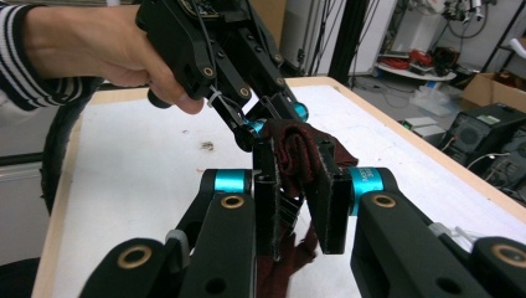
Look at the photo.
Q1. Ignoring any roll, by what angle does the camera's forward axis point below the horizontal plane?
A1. 35°

